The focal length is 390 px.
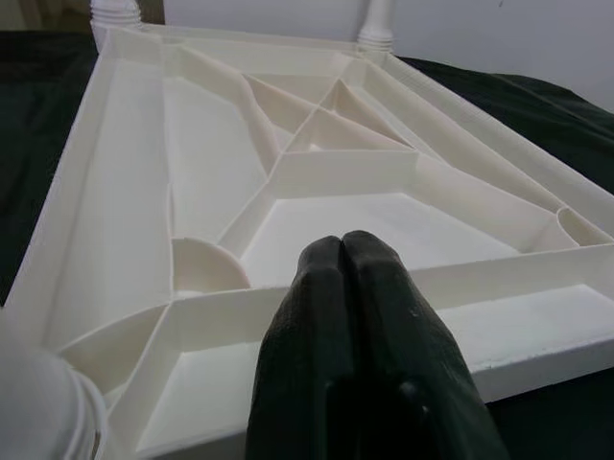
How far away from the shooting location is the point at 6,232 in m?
0.155

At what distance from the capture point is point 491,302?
0.171 meters

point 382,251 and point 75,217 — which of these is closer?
point 382,251

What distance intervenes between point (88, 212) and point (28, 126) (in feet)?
0.415

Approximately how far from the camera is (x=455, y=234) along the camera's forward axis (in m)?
0.216

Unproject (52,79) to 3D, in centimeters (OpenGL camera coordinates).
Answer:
(-22.0, 12.9, -33.1)

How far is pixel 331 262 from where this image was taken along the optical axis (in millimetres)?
80

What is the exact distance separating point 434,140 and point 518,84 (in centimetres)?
37.9

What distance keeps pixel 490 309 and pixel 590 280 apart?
6.2cm

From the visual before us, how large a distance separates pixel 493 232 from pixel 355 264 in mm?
170

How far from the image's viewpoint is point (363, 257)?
7.7 cm

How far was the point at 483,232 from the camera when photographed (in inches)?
8.71

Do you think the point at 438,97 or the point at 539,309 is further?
the point at 438,97

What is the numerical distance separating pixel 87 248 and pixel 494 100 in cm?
50.5

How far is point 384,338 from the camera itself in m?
0.060

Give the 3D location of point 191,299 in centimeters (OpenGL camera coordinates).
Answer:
(-3.7, -2.1, -12.1)

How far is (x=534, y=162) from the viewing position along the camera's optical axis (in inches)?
9.75

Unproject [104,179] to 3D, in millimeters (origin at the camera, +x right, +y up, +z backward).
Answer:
(-104, 26, -196)

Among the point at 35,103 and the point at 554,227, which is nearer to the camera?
the point at 554,227

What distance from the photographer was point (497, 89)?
54.2 centimetres

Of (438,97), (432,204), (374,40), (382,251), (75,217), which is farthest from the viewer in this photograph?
(374,40)

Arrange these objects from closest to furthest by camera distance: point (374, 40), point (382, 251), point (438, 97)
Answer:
point (382, 251) → point (438, 97) → point (374, 40)

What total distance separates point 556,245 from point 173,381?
0.617ft
